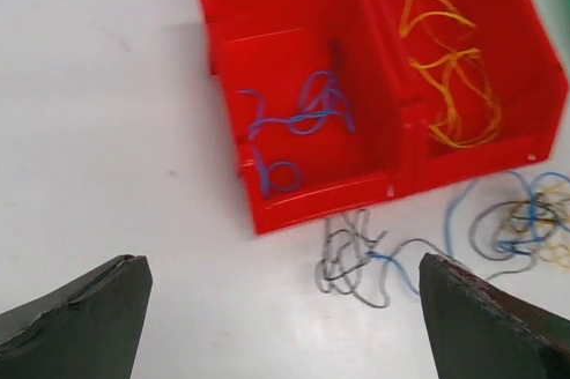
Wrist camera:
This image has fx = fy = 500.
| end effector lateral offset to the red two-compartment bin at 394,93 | 7.7 cm to the right. |
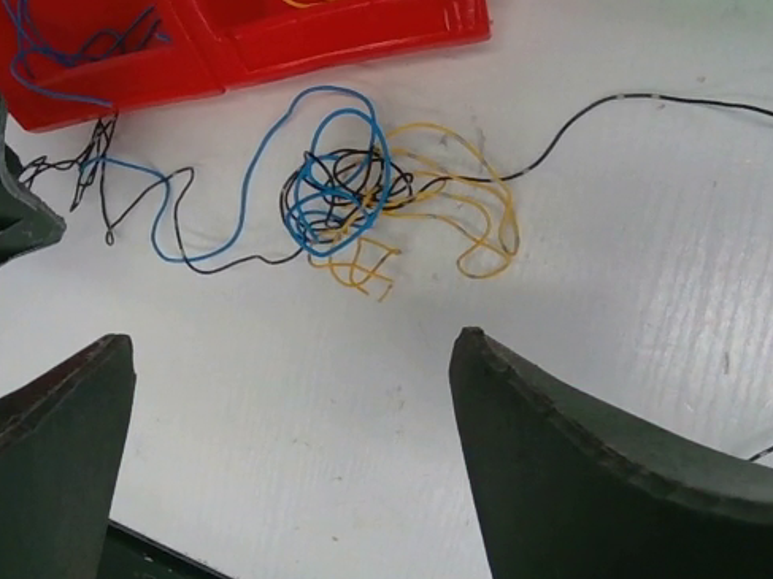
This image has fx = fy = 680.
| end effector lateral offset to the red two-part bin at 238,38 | 2.2 cm to the left. |
